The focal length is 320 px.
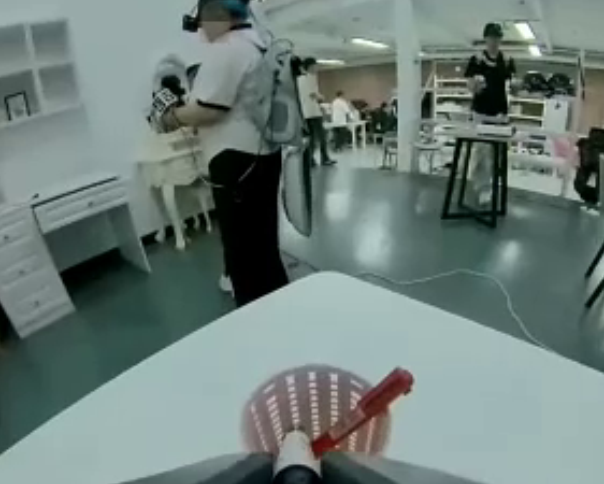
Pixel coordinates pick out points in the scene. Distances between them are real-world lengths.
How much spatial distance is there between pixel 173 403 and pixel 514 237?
2.85 meters

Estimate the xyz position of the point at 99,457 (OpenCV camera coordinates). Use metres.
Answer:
(-0.197, 0.201, 0.241)

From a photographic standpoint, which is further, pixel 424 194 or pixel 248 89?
pixel 424 194

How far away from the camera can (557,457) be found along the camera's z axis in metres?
0.21

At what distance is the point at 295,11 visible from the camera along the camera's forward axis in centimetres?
451.2

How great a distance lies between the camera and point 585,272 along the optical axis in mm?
1867

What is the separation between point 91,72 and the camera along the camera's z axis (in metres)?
2.07

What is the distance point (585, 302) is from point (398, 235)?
1417 millimetres

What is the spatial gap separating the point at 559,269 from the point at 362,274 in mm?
1407

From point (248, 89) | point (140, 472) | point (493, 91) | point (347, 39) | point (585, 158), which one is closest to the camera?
point (140, 472)

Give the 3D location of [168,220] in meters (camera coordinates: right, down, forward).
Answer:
(-1.207, -0.214, 2.860)

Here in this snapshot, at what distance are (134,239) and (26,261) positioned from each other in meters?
0.74

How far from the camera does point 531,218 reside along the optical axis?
2.81 m

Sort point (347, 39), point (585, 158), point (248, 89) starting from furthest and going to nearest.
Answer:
point (347, 39), point (585, 158), point (248, 89)

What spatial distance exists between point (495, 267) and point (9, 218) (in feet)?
9.97

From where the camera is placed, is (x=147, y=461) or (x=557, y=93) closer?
(x=147, y=461)

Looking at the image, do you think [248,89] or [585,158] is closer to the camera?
[248,89]

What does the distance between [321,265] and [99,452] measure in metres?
2.01

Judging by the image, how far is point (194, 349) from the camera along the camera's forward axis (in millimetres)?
388

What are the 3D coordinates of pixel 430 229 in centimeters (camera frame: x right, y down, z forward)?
(107.9, -12.5, 264.8)

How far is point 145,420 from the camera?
28.4cm

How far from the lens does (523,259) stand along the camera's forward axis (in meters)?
2.09

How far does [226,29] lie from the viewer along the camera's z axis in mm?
1186
